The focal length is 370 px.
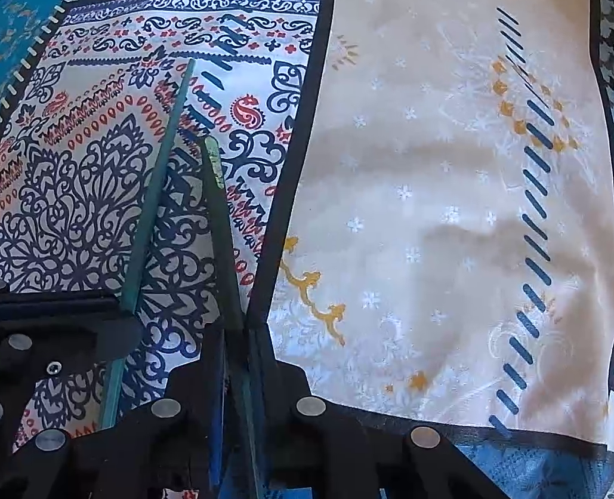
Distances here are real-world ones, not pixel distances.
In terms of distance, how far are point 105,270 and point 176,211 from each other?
0.039m

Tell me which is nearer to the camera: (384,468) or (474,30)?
(384,468)

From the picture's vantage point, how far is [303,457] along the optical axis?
7.1 centimetres

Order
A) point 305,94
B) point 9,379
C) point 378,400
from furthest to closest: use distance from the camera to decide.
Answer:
point 305,94
point 378,400
point 9,379

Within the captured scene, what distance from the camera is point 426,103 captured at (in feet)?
0.472

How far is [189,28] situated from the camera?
15.8cm

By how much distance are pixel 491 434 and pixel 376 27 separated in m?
0.182

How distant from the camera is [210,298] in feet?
0.415

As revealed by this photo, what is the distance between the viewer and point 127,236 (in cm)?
13.5

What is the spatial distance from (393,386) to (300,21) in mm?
164

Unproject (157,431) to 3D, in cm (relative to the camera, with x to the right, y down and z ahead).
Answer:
(-3.0, 3.9, 6.6)

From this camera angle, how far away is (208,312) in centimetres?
12.6

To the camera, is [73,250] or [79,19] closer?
[73,250]

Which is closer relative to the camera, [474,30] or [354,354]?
[354,354]

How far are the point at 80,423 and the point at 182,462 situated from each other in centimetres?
9.1

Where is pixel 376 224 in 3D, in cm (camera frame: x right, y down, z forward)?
(2.6, -0.9, 13.3)

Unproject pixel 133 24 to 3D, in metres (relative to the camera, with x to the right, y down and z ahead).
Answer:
(-0.088, -0.124, 0.157)

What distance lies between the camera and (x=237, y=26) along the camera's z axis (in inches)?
6.12

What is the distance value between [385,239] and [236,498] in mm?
111

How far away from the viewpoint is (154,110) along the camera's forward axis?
5.80 inches

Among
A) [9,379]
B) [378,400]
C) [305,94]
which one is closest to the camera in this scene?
[9,379]

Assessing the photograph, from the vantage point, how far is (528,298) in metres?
0.126

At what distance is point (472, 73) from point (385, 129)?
0.057m
